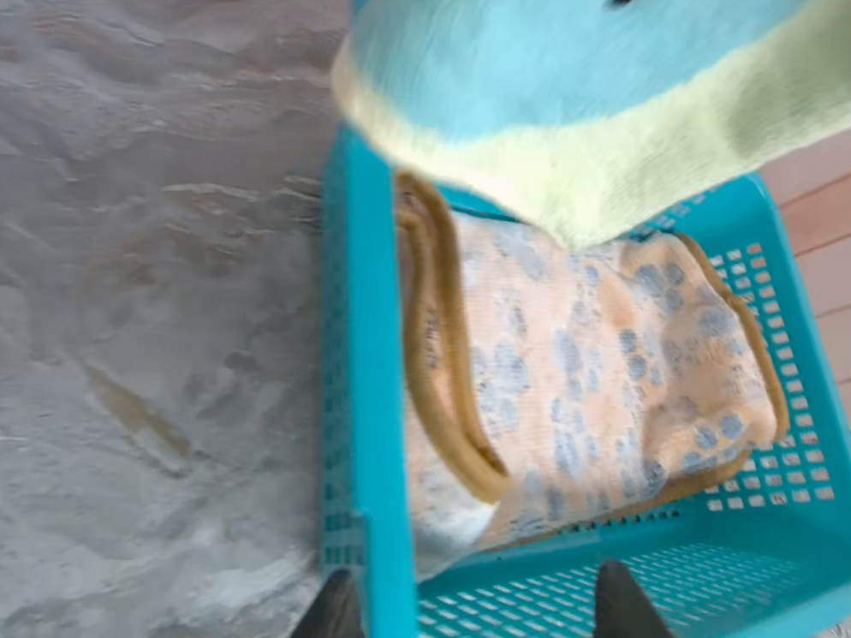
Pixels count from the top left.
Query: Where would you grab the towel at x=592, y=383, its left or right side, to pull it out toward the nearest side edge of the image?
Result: Right
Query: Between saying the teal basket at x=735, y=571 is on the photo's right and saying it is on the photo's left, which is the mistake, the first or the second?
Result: The second
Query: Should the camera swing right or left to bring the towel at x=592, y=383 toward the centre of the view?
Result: Right
